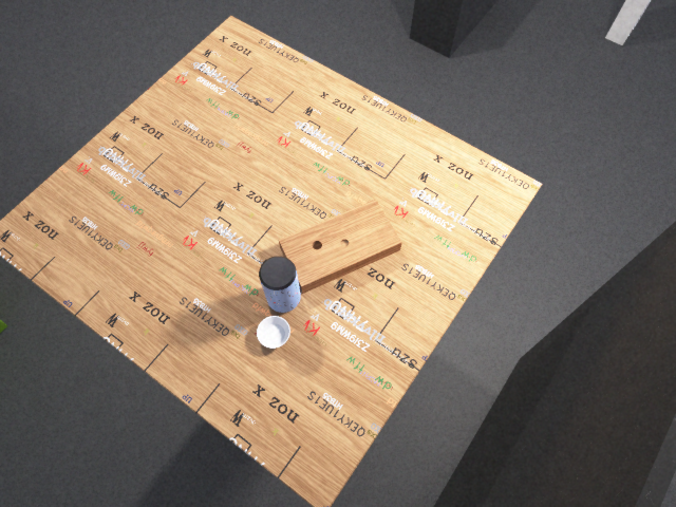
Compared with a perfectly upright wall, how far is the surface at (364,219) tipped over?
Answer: roughly 90 degrees
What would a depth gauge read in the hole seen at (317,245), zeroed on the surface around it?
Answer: roughly 14 mm
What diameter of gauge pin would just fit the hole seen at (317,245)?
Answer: roughly 20 mm
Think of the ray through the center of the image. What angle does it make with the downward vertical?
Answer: roughly 26 degrees
